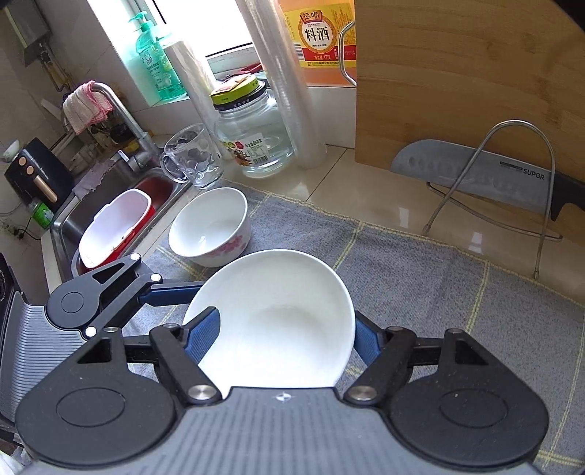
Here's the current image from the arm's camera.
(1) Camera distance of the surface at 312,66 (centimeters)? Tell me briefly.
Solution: Maybe 32.3 centimeters.
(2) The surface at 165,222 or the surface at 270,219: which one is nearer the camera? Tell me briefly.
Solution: the surface at 270,219
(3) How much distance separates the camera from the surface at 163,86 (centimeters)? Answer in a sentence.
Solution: It's about 59.4 centimeters away.
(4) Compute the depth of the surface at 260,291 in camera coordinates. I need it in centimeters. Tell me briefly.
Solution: 16.7 centimeters from the camera.
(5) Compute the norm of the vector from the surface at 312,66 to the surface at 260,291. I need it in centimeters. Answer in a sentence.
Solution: The distance is about 33.2 centimeters.
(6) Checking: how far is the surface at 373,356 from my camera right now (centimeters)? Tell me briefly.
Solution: 9.9 centimeters.
